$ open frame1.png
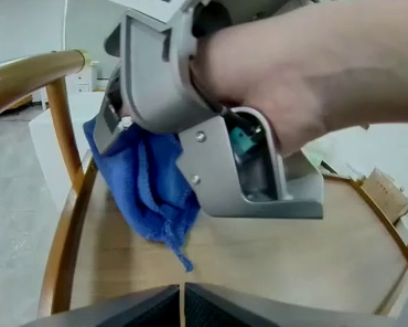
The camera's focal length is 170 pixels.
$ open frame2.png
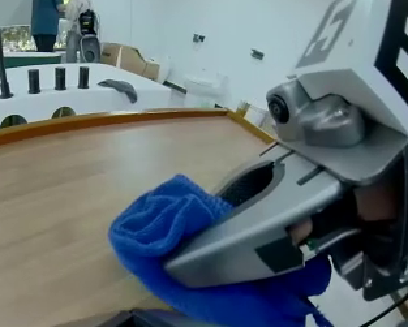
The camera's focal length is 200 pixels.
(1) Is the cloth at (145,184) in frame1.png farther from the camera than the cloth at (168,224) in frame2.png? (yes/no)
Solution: Yes
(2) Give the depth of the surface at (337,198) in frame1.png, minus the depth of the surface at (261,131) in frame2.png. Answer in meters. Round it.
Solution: -0.14
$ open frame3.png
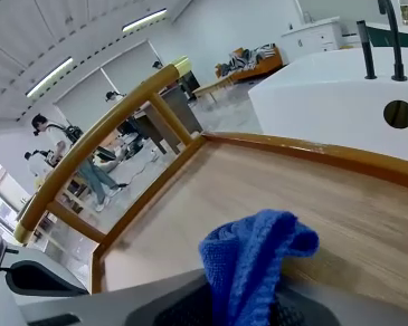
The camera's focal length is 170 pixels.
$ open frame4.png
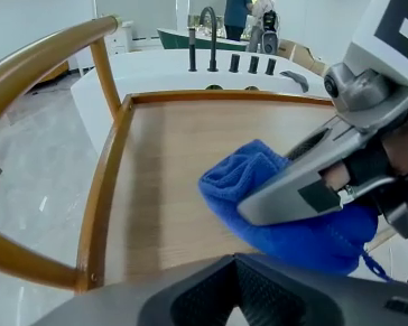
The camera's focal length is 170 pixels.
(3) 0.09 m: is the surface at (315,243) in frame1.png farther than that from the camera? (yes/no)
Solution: Yes
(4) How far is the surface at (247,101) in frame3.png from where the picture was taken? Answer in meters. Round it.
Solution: 2.76
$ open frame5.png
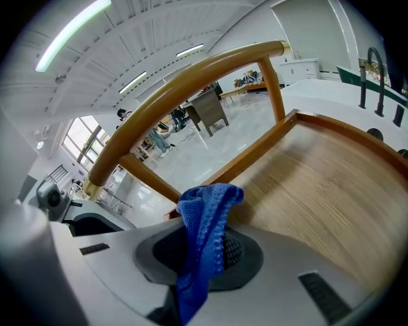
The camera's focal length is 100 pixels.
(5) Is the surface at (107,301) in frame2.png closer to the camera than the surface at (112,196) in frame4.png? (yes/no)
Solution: Yes
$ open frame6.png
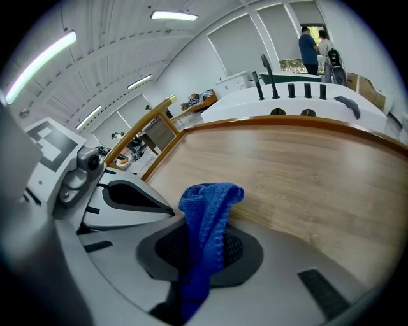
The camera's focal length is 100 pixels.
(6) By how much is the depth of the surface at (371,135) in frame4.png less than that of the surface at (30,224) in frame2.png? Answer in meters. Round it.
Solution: 0.05
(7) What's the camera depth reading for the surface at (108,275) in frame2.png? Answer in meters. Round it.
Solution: 0.10
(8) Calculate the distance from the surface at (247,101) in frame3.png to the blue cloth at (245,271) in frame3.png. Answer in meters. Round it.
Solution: 2.99
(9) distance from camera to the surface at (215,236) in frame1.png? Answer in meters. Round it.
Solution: 0.16
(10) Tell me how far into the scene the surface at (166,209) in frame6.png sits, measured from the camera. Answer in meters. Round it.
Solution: 0.12
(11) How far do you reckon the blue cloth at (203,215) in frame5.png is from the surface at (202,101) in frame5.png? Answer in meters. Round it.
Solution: 1.89
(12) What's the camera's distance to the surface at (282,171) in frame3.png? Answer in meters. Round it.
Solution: 0.15
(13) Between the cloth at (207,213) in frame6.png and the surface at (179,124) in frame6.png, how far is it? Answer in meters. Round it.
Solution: 4.39
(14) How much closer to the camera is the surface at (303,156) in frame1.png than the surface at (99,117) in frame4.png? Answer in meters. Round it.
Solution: 0.71
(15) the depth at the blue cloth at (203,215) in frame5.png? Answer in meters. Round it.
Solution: 0.08
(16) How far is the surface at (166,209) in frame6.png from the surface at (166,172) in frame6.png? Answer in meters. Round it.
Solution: 0.14
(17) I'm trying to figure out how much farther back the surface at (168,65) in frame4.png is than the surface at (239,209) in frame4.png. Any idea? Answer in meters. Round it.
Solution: 0.73
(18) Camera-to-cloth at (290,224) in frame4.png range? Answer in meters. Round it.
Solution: 0.10
